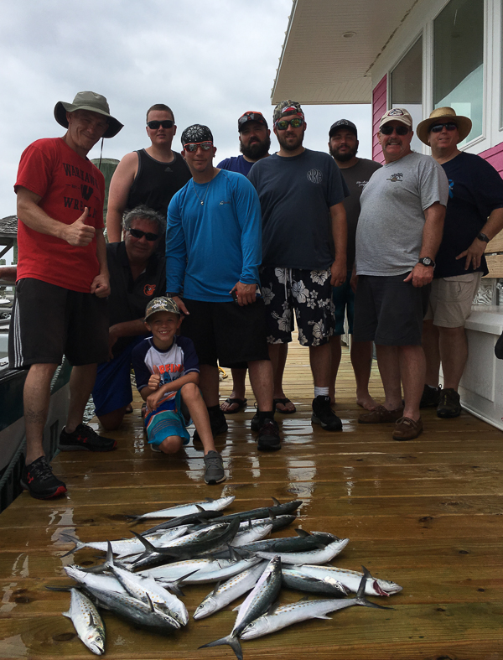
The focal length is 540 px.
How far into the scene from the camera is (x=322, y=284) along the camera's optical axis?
3.36 metres

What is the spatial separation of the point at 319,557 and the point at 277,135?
2.52m

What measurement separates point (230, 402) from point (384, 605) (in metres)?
2.69

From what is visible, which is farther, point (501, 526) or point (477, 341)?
point (477, 341)

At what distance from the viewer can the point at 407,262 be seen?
3.30m

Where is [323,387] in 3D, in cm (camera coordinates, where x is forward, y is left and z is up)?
(352, -47, -37)

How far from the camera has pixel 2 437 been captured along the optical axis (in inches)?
114

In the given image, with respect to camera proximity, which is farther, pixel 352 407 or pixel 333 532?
pixel 352 407

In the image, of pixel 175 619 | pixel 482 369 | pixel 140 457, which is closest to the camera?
pixel 175 619

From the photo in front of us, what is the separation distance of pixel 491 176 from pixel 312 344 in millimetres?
1592

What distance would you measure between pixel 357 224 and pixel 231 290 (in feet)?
3.43

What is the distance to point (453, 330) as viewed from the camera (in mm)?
3682

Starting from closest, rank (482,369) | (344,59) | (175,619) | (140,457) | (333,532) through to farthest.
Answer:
(175,619)
(333,532)
(140,457)
(482,369)
(344,59)

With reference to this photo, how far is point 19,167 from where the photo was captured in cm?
255

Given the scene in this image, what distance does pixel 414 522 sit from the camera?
215cm

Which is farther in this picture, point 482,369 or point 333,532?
point 482,369

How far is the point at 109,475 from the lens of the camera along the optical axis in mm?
2787

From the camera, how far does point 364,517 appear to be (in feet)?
7.21

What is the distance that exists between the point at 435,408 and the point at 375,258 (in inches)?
52.4

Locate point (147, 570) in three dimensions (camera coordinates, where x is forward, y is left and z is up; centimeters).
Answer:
(175, 33, -78)

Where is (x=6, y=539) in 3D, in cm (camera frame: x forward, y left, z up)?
(205, 93, -80)

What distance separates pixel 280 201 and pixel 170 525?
208cm

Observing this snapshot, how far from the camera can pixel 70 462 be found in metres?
2.99
